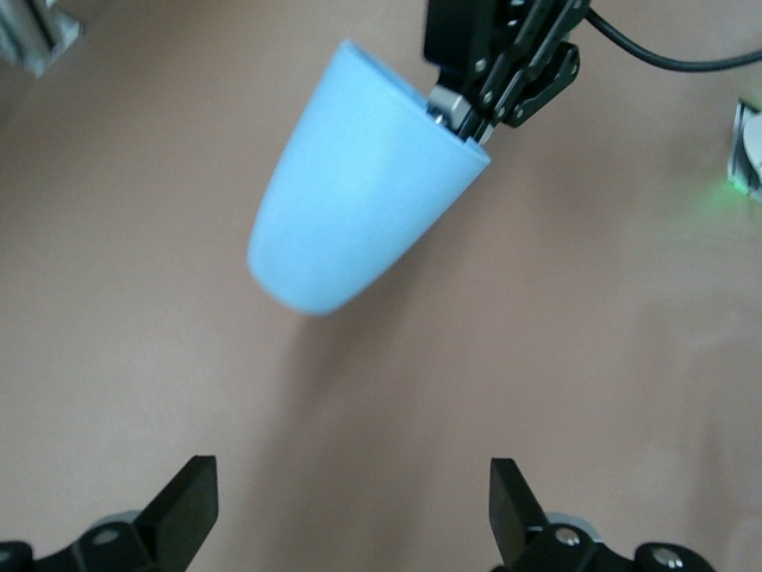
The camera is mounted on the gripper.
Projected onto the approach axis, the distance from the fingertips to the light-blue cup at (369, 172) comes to 9 centimetres.
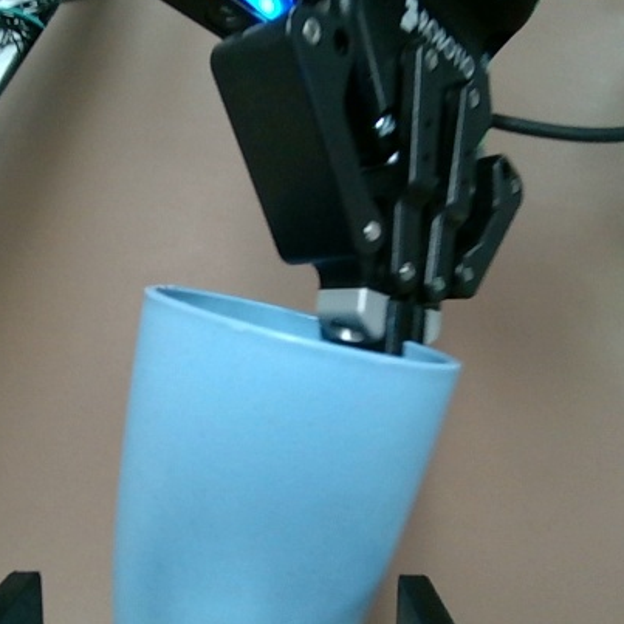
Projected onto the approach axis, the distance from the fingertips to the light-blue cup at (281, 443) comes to 2 centimetres.
